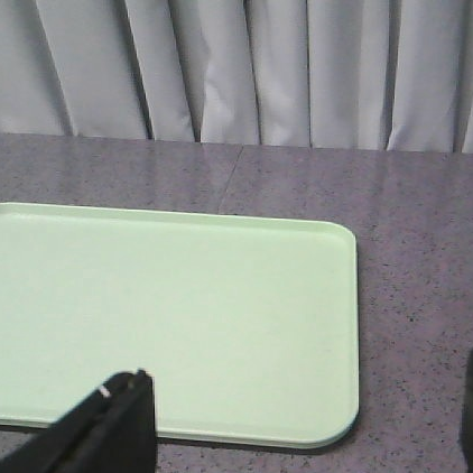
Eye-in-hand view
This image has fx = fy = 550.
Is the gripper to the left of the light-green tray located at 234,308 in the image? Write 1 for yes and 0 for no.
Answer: 0
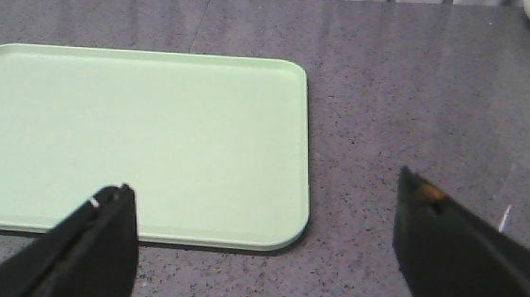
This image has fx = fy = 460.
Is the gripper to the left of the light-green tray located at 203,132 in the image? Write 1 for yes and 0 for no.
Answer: 0
